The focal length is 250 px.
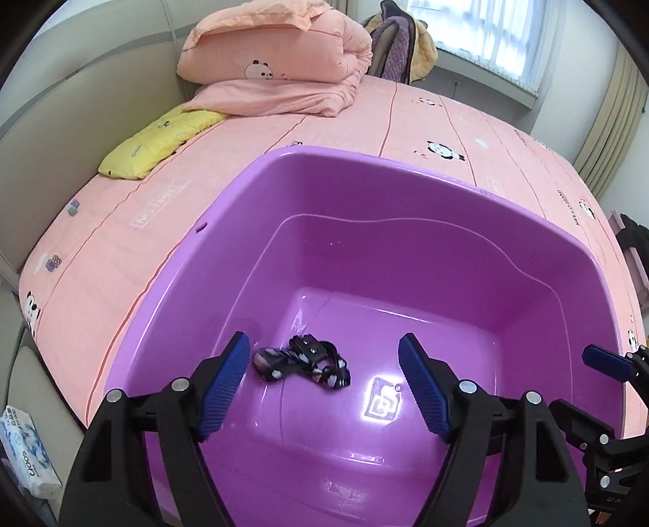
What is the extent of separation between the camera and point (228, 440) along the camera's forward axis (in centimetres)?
18.0

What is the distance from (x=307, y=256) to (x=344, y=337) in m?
0.104

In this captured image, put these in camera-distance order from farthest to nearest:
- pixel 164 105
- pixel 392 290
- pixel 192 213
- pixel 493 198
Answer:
pixel 164 105 → pixel 192 213 → pixel 392 290 → pixel 493 198

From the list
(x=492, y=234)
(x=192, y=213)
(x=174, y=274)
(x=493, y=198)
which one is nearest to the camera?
(x=174, y=274)

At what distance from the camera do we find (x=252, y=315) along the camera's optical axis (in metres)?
0.209

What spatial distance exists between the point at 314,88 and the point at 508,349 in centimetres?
82.6

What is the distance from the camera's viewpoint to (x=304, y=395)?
246 mm

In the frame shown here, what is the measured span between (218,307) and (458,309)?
26.8 cm

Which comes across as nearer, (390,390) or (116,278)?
(390,390)

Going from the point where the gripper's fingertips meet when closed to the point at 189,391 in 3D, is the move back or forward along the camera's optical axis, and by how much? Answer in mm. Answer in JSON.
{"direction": "back", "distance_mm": 63}

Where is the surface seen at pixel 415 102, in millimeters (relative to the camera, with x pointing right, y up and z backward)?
(402, 756, -872)

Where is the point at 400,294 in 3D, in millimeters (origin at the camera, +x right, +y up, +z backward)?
(89, -28, -288)

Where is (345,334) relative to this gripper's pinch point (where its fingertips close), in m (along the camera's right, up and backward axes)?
(0.024, -0.040, -0.158)

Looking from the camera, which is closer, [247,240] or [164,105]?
[247,240]

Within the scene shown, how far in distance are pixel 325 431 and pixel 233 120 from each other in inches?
32.60

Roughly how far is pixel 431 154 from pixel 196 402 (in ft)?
2.290

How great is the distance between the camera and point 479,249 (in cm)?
20.7

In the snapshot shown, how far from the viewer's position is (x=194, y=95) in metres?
0.689

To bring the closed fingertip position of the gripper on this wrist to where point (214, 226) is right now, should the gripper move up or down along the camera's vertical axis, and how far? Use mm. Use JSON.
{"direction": "up", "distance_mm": 61}

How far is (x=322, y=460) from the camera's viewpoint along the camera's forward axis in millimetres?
204

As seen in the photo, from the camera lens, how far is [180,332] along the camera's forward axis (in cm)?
11.7

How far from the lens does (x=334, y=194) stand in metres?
0.211

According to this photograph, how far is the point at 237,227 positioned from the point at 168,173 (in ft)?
1.598

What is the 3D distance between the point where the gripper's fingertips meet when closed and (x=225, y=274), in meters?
0.077

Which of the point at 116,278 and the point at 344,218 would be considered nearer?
the point at 344,218

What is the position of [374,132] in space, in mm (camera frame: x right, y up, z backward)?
(138, 394, -616)

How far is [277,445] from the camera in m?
0.211
